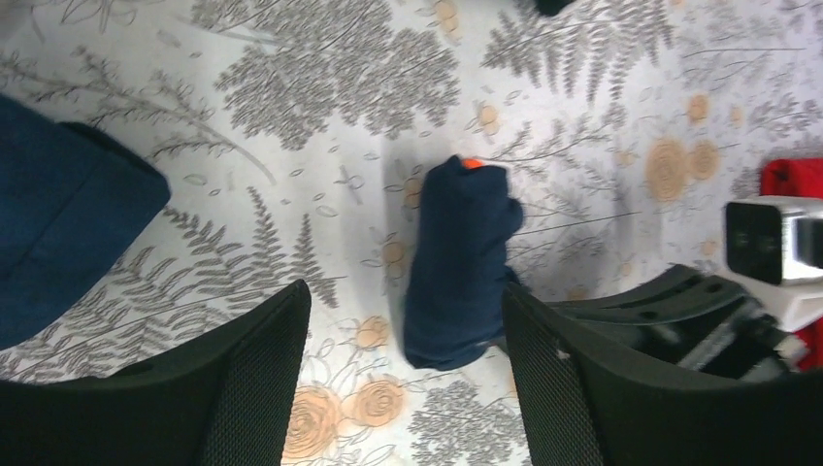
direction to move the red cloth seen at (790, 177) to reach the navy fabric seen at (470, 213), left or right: left
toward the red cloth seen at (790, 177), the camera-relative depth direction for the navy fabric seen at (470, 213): farther
